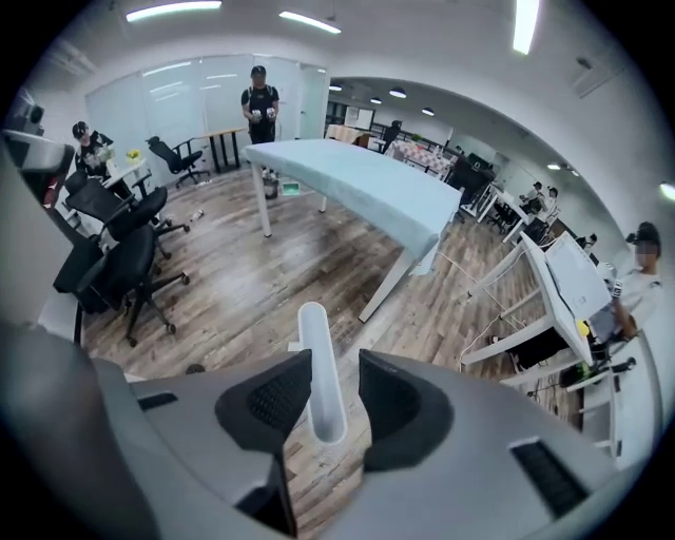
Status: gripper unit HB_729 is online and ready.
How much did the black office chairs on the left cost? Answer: Can't tell from the photo
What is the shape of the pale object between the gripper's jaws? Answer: Long and narrow with rounded ends
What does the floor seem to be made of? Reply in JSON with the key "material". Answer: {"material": "wood"}
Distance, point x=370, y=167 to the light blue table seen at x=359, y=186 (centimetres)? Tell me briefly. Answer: ~31.9 cm
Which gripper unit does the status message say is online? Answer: HB_729
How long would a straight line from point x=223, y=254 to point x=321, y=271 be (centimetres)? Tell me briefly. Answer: roughly 83.5 cm
